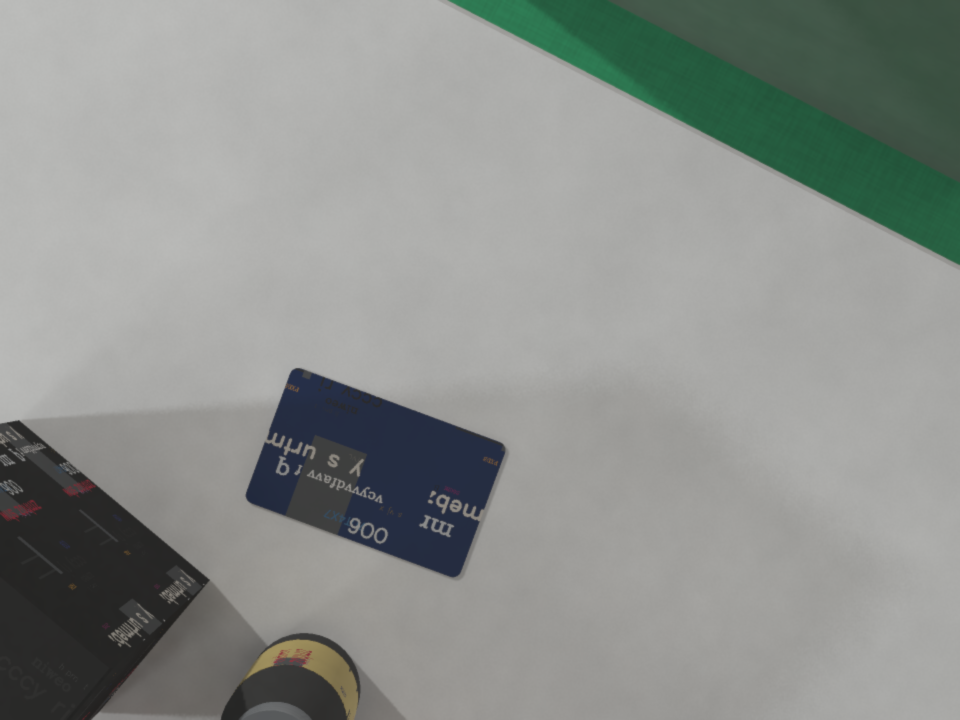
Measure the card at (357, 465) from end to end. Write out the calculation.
Physical span ≈ 8.5 cm
Opposite edges: (268, 433), (482, 512)
Span in pixels = √((482 − 268)² + (512 − 433)²) = 228 px
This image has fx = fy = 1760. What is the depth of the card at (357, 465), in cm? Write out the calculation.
Distance from the camera = focal length × physical span ÷ span in pixels = 1760 × 8.5 ÷ 228 = 65.6 cm
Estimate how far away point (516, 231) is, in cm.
65.9
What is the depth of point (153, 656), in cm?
66.1
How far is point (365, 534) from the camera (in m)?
0.659
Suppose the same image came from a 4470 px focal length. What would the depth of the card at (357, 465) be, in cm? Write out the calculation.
Distance from the camera = focal length × physical span ÷ span in pixels = 4470 × 8.5 ÷ 228 = 166.6 cm
